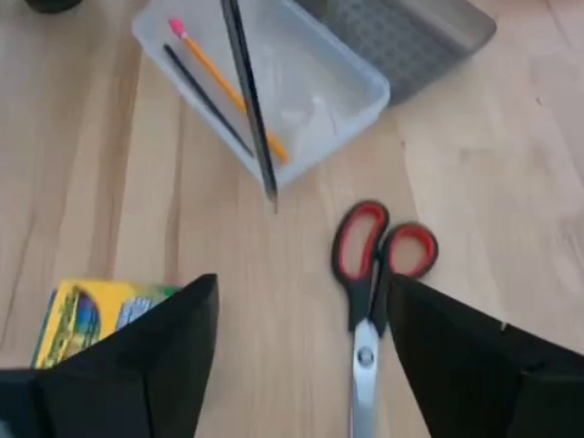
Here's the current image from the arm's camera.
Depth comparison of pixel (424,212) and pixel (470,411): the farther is pixel (424,212).
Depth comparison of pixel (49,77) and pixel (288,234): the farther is pixel (49,77).
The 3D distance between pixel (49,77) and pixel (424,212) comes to 36.1 cm.
